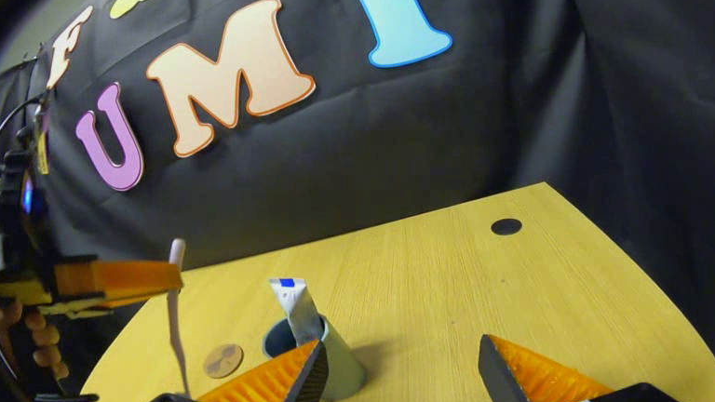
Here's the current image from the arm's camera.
Along the camera's viewing axis, the pale cup at pixel x=340, y=366 is 0.25 m out.
In terms of distance to the camera, between the spot at pixel x=462, y=244 and the yellow wooden table at pixel x=438, y=296 the larger belongs to the spot at pixel x=462, y=244.
The camera sees the round brown coaster at pixel x=222, y=360 at a depth of 0.37 m.
The distance of the yellow wooden table at pixel x=438, y=296 from the toothpaste tube at pixel x=295, y=302 is about 0.21 m.
